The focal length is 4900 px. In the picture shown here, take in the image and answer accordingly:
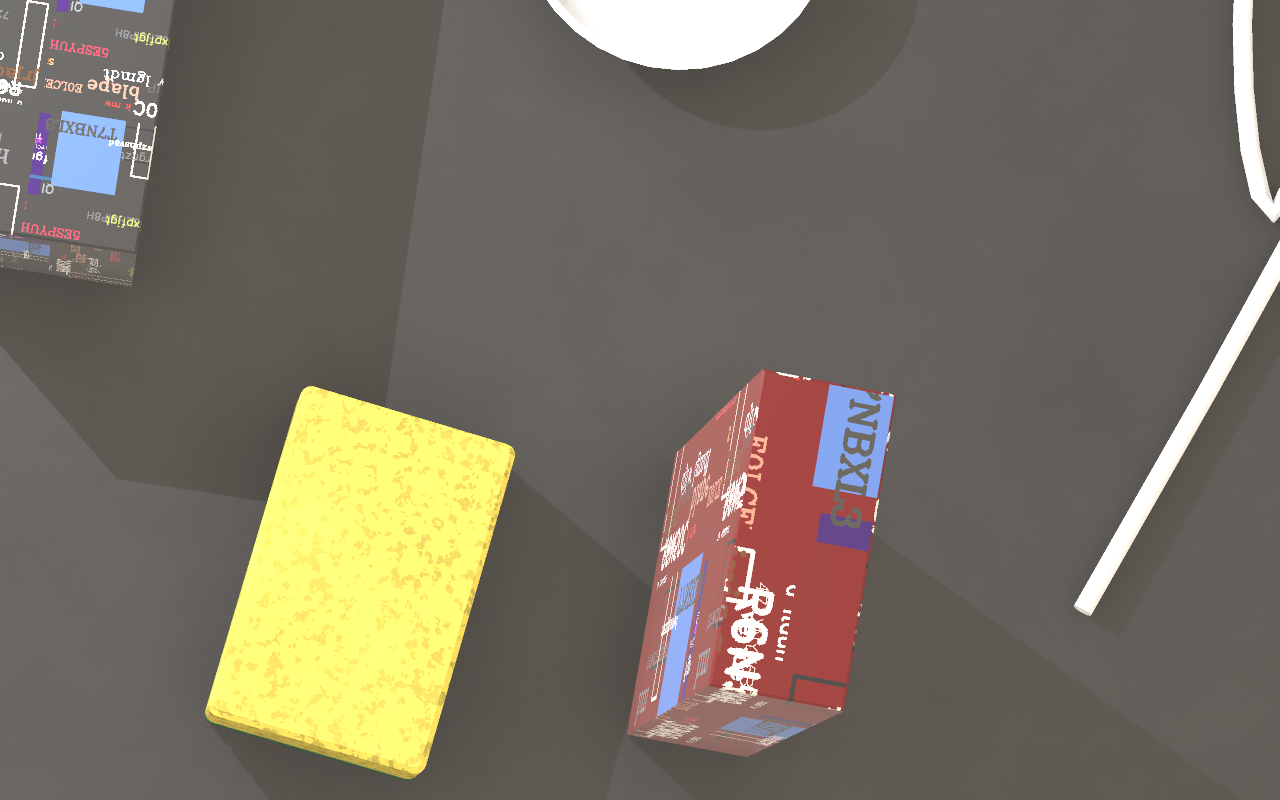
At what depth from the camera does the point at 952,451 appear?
5.407 ft

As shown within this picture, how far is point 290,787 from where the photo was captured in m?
1.604

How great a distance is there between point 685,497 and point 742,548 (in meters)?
0.144

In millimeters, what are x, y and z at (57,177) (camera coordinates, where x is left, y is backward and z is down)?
(185, -1557, -71)

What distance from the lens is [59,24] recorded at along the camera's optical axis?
156.4 cm

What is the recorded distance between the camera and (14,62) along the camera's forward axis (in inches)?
61.44

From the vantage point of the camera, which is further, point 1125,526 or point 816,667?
point 1125,526

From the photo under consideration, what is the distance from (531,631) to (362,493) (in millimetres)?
80

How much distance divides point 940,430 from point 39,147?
0.319 m

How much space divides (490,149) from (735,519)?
0.245 meters

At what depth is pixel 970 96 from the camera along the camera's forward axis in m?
1.666

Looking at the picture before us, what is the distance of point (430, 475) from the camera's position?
5.209 feet

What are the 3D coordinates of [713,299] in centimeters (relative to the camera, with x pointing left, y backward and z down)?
(-2.5, -164.5, -3.4)

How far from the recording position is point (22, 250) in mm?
1579

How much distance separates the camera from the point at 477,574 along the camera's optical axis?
5.203 feet
